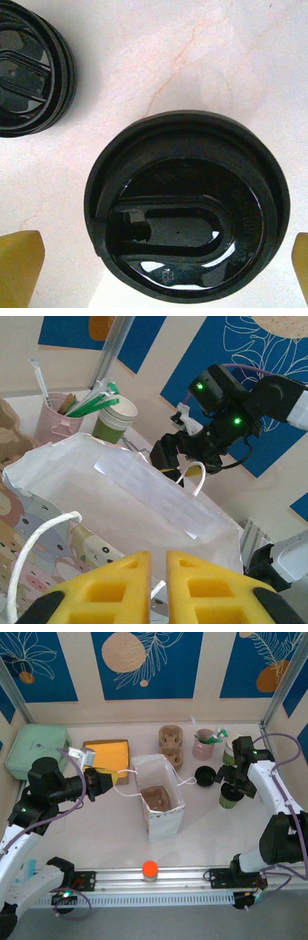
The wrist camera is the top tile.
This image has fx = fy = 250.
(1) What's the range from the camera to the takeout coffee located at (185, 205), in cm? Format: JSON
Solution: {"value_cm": 9.3}
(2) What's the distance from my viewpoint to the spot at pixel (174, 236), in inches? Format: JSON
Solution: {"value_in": 3.8}
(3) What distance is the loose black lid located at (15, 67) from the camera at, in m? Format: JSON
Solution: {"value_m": 0.187}
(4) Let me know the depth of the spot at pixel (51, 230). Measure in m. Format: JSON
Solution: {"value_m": 0.247}
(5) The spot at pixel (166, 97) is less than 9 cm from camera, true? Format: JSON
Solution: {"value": false}
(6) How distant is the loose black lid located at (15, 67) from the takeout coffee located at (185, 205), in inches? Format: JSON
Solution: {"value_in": 6.6}
